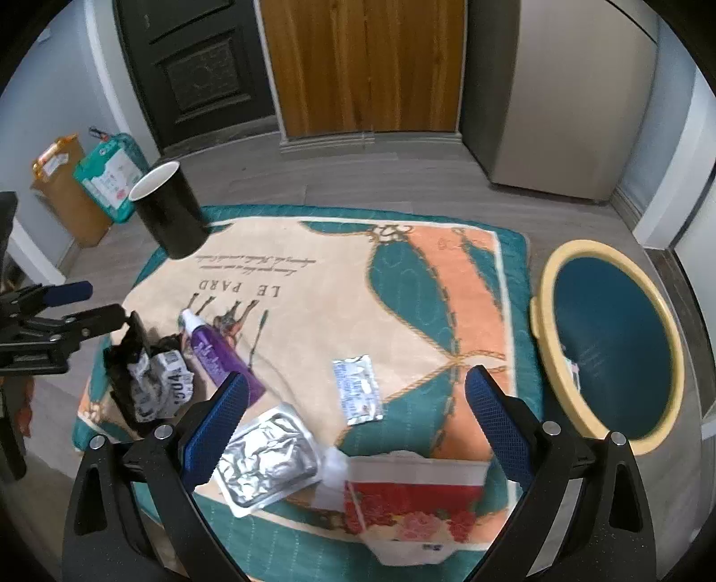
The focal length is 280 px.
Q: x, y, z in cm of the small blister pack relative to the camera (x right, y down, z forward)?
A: [0.0, 7.6, 21.4]
